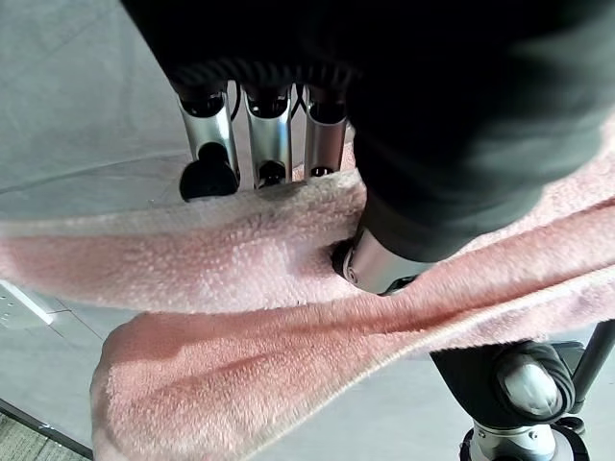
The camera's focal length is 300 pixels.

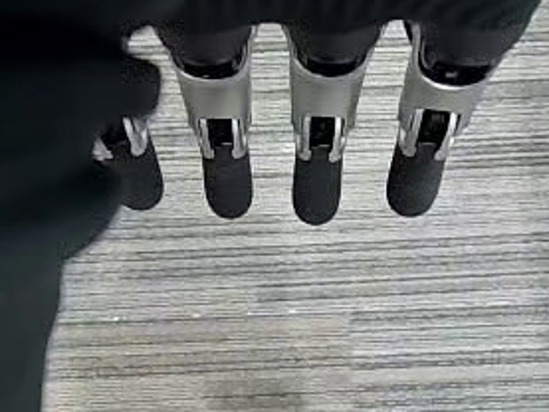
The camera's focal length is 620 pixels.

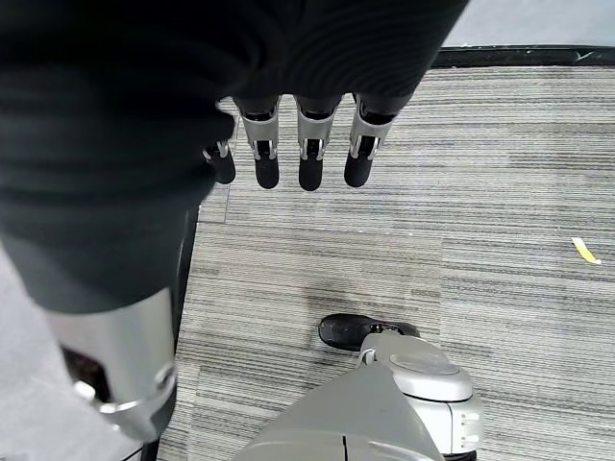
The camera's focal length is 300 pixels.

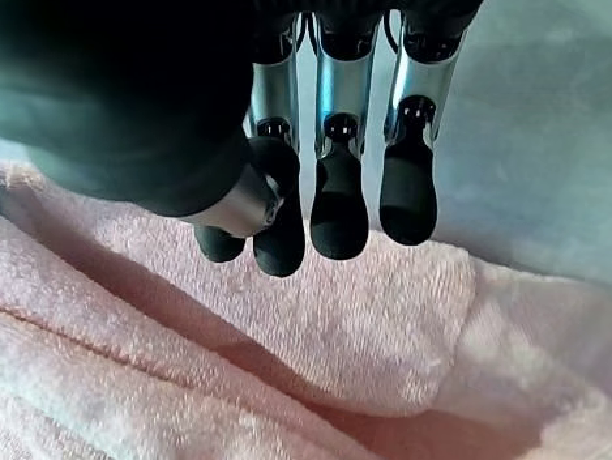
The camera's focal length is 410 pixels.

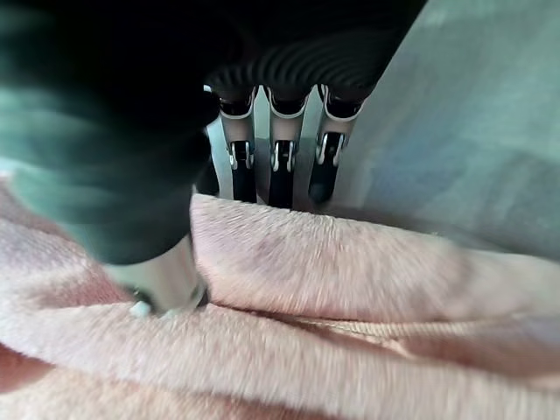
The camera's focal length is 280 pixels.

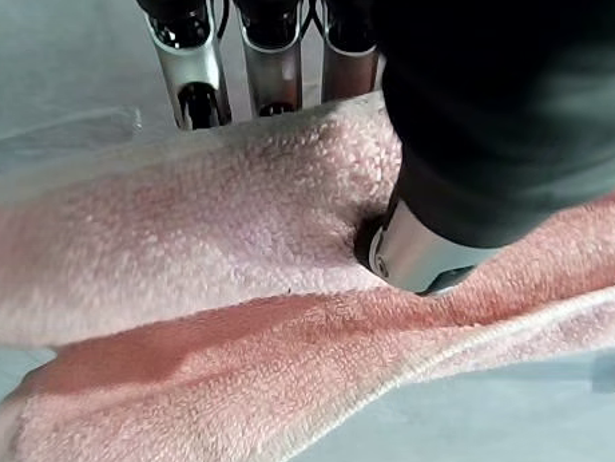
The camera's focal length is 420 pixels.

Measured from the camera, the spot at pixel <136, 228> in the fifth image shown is 67 mm away.
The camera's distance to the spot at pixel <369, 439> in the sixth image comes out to 473 mm.
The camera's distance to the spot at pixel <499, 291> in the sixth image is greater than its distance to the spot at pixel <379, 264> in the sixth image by 26 mm.
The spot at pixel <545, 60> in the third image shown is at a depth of 641 mm.
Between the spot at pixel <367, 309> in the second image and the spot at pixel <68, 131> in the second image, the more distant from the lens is the spot at pixel <367, 309> in the second image.
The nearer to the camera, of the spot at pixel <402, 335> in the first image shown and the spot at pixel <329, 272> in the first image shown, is the spot at pixel <329, 272> in the first image shown.
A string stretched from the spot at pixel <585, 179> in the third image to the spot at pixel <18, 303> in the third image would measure 979 mm.
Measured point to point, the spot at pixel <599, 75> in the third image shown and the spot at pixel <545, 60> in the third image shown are 124 mm apart.
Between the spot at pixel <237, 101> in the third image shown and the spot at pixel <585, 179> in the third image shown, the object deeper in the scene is the spot at pixel <585, 179> in the third image shown.
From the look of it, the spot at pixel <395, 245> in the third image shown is 652 mm from the camera.
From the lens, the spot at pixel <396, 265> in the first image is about 89 mm away.
